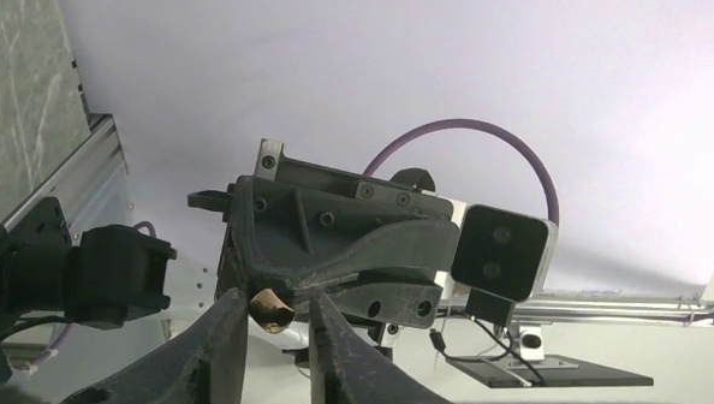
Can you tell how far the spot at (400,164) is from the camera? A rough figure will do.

The depth at the spot at (400,164) is 72 cm.

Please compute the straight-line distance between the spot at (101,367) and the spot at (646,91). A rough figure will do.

From the spot at (101,367) to the spot at (646,91) it is 77 cm.

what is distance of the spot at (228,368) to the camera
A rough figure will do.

Along the camera's viewing axis, the spot at (228,368) is 12 cm out.

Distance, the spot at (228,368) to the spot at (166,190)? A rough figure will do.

A string stretched from the spot at (228,368) to the spot at (166,190) would measure 67 cm.

